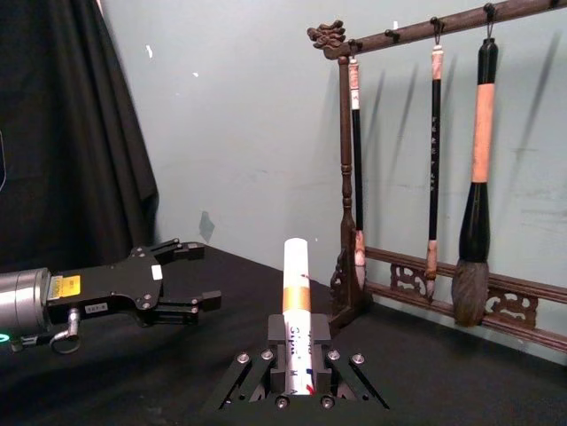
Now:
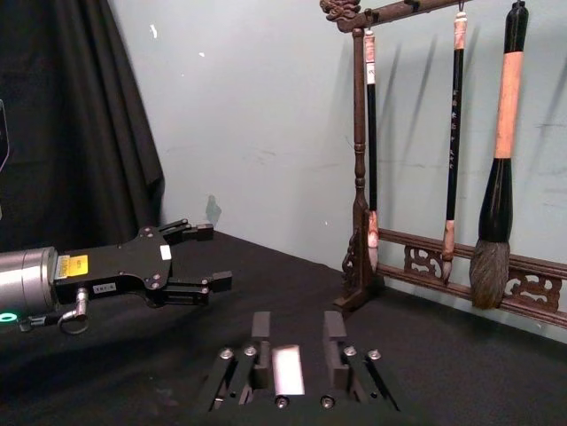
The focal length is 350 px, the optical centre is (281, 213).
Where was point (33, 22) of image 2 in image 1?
[31, 42]
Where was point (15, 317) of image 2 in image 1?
[7, 337]
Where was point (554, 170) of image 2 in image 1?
[529, 192]
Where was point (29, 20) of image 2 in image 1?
[27, 41]
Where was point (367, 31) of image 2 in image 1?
[351, 59]
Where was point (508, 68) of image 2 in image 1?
[481, 99]
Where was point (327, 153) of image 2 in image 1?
[316, 172]
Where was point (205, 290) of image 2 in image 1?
[194, 310]
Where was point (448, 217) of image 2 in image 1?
[431, 237]
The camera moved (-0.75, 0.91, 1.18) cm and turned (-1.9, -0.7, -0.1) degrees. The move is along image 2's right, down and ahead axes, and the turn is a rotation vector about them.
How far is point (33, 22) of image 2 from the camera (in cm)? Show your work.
Match in image 1: (31, 42)
Lens distortion: small
Without the rotation = (31, 42) rotated by (1.9, 0.7, 0.1) degrees = (34, 29)
Disparity in y = 29 - 22 = 7 px, too small to triangulate
Estimated depth: about 77.4 cm
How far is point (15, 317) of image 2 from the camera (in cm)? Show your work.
Match in image 1: (7, 337)
Lens distortion: small
Without the rotation = (7, 337) rotated by (1.9, 0.7, 0.1) degrees = (17, 323)
Disparity in y = 323 - 317 = 6 px, too small to triangulate
Estimated depth: about 28.2 cm
